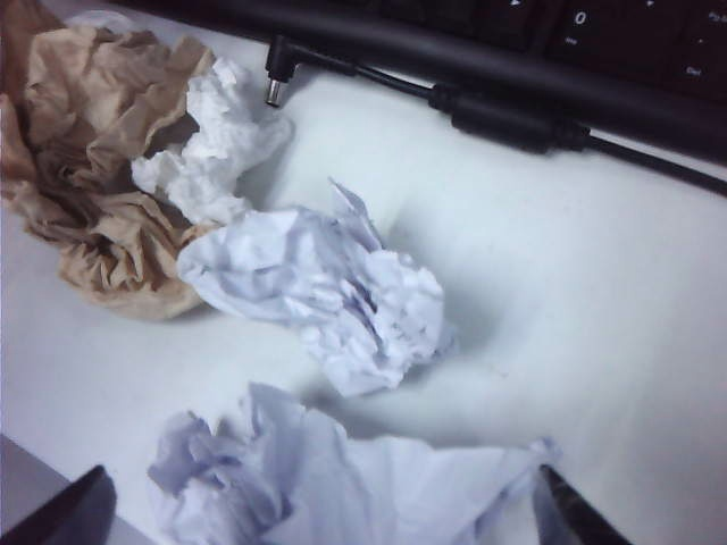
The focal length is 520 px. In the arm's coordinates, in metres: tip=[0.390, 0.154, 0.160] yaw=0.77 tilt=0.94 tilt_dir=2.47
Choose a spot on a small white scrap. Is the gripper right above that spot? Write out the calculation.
Small white scrap: pixel (216, 142)
Going straight down, the gripper lands at: (385, 474)
Offset right in the picture ≈ -0.060 m
Offset up in the picture ≈ 0.112 m
Picture right, in the arm's axes = (cos(yaw), sin(yaw)) = (cos(0.77), sin(0.77)) = (0.718, 0.696)
Picture up, in the arm's axes = (-sin(yaw), cos(yaw)) = (-0.696, 0.718)
Move = offset right × picture right + offset up × picture up = -0.060 × (0.718, 0.696) + 0.112 × (-0.696, 0.718) = (-0.121, 0.039) m
Goal = tip + move = (0.390, 0.154) + (-0.121, 0.039) = (0.269, 0.193) m
Length of the move = √((-0.121)² + 0.039²) = 0.127 m
Lined up (within 0.02 m)? 0.127 ≥ 0.02, so no
